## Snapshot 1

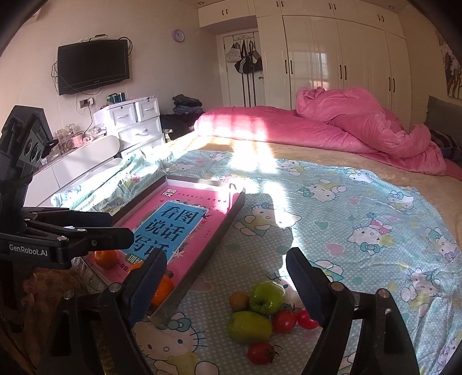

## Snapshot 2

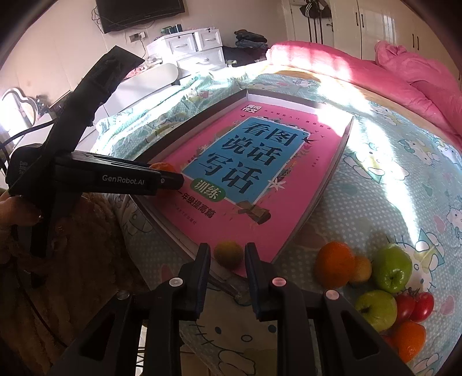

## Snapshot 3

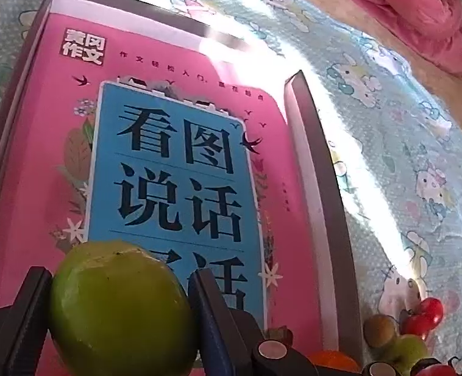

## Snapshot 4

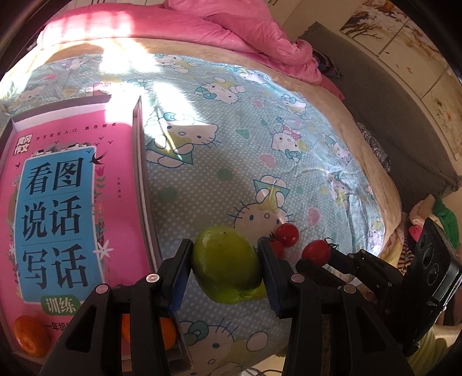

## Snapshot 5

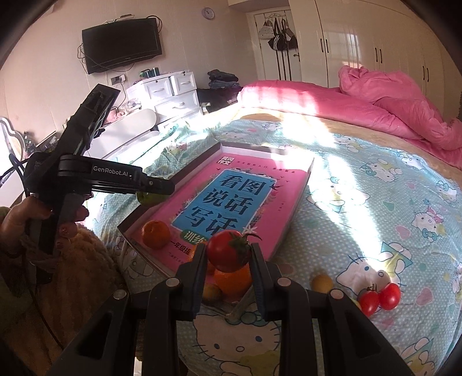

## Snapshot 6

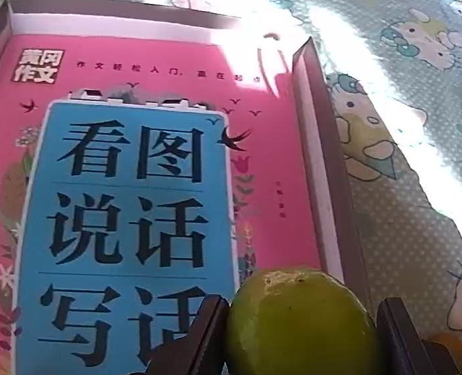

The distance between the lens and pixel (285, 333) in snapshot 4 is 7 in.
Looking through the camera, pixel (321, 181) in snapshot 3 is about 11 in away.
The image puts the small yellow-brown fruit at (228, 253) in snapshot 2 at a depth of 5 in.
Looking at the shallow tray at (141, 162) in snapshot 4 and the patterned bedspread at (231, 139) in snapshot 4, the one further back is the patterned bedspread.
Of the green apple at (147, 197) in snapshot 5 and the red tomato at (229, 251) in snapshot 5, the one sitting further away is the green apple.
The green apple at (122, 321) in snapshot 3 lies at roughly 4 in from the camera.
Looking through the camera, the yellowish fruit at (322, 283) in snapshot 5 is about 6 in away.
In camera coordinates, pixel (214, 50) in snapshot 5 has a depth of 69 in.
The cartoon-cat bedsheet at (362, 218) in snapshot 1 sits 12 in from the camera.
